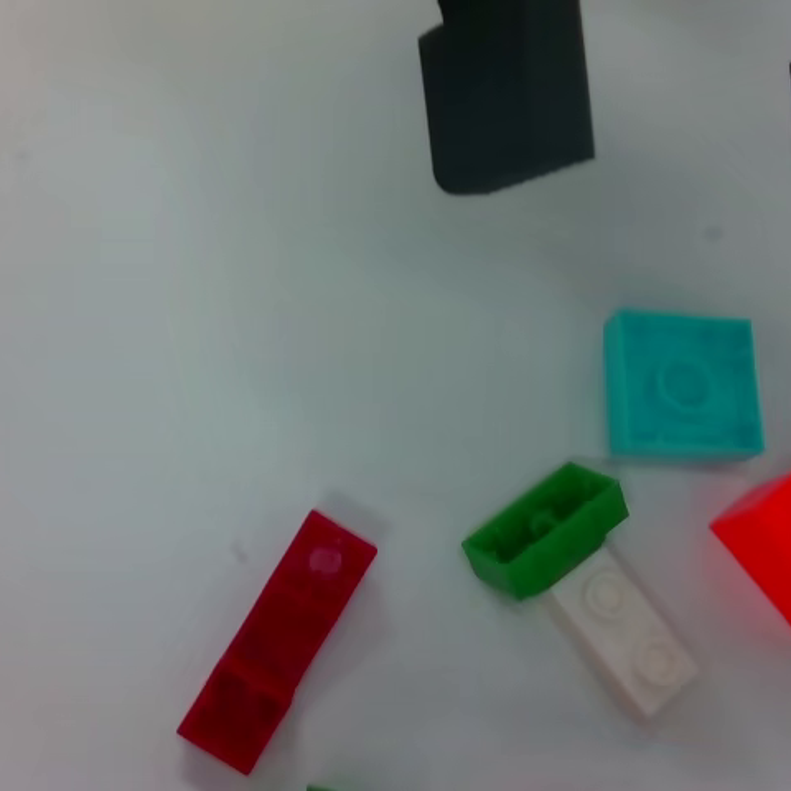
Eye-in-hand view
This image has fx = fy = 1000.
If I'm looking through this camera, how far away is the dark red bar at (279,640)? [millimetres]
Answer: 192 mm.
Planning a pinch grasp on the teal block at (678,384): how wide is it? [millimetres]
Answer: 33 mm.
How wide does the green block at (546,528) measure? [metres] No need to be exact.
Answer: 0.02 m.
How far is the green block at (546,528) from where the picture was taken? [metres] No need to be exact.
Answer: 0.21 m.
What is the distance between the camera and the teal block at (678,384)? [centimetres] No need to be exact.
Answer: 22 cm.
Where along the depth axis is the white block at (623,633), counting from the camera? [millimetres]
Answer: 204 mm.
